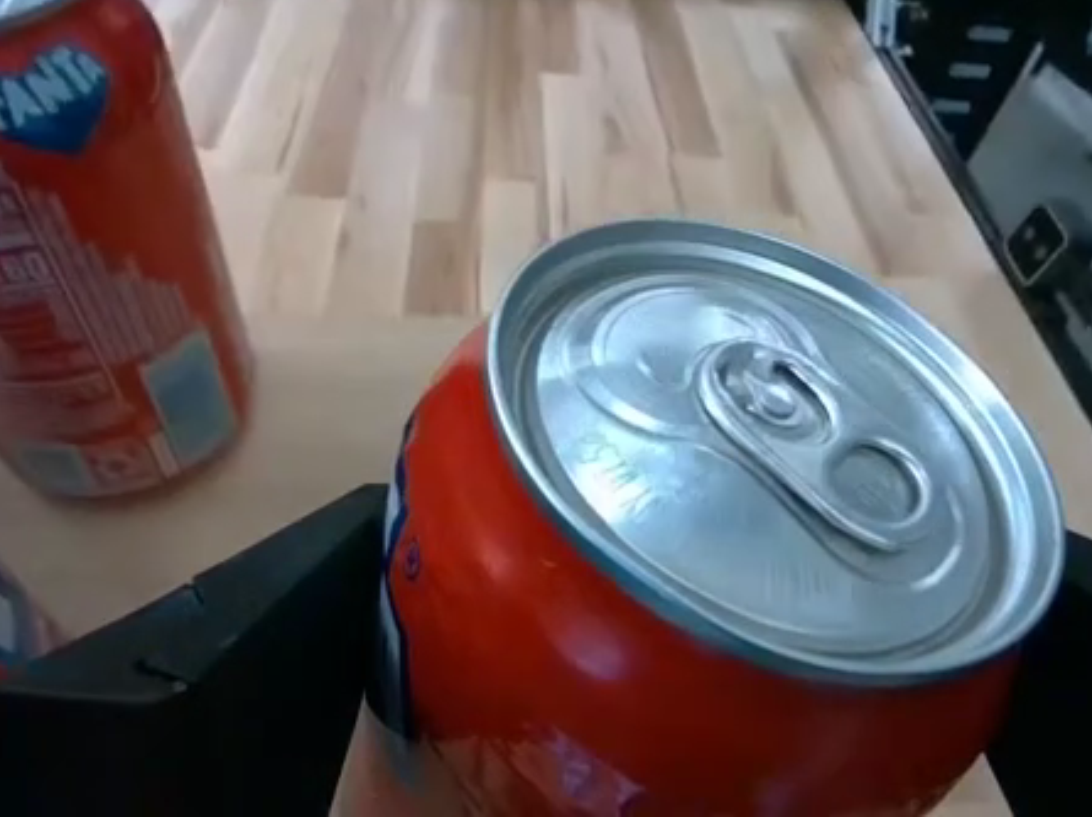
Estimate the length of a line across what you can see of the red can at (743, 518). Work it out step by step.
True size ≈ 7.0 cm
Edges: (386, 518), (1061, 518)
Size in pixels = 1061 - 386 = 675 px
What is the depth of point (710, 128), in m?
0.624
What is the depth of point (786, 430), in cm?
8.3
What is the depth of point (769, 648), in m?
0.064
